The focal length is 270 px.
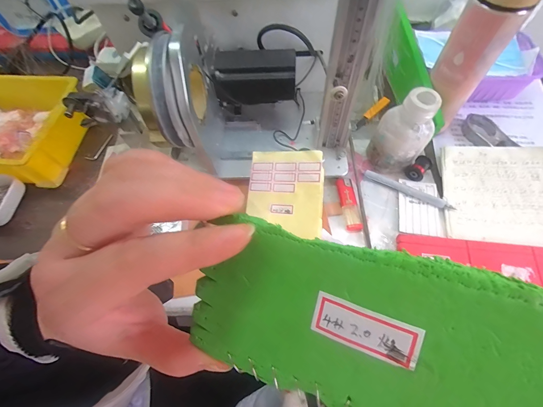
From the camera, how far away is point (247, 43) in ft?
1.40

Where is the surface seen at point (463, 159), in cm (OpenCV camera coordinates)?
(28.9, -6.6, 41.2)

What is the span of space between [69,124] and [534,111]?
2.411 feet

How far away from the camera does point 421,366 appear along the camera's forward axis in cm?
8.6

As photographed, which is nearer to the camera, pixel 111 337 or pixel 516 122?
pixel 111 337

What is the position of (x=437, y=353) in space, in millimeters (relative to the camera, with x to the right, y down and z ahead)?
(51, 46, 84)

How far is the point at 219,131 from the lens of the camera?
0.41 m

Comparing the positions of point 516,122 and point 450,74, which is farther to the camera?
point 516,122

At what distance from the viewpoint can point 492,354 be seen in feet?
0.26

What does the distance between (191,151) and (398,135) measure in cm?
29.7

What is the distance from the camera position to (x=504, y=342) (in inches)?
3.05

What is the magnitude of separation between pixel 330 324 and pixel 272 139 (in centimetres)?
43.1

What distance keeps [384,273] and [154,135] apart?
0.29 meters

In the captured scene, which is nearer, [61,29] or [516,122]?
[516,122]

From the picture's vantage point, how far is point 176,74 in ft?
0.92

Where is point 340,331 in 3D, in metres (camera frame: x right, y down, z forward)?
(0.024, 0.044, 0.095)

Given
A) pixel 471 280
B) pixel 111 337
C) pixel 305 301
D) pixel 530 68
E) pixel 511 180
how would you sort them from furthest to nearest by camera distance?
pixel 530 68 → pixel 511 180 → pixel 111 337 → pixel 305 301 → pixel 471 280

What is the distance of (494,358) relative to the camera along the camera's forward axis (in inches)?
3.10

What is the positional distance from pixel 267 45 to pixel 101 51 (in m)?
0.43

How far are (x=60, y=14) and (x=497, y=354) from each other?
36.24 inches

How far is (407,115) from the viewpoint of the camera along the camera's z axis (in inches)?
13.80

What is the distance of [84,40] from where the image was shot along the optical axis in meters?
0.59

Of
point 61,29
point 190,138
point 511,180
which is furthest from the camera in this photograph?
point 61,29
